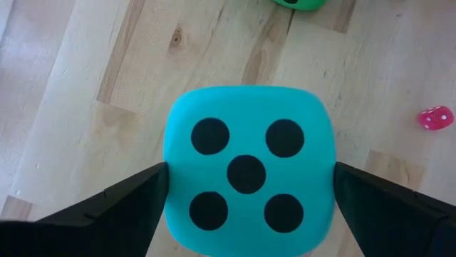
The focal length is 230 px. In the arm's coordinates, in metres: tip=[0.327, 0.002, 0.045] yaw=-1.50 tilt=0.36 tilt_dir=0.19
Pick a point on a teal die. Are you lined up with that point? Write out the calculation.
Teal die: at (251, 148)
Where the gripper would land: (251, 170)
Error right in the picture ≈ 0.000 m
Error up in the picture ≈ 0.010 m
Picture right, in the arm's axes = (cos(yaw), sin(yaw)) = (cos(-1.50), sin(-1.50)) = (0.071, -0.997)
Picture up, in the arm's axes = (-sin(yaw), cos(yaw)) = (0.997, 0.071)
Move = error right × picture right + error up × picture up = 0.000 × (0.071, -0.997) + 0.010 × (0.997, 0.071) = (0.010, 0.001) m
Goal = tip + move = (0.327, 0.002) + (0.010, 0.001) = (0.337, 0.003) m
Distance to move = √(0.010² + 0.001²) = 0.010 m
Lined up (within 0.02 m)? 0.010 < 0.02, so yes
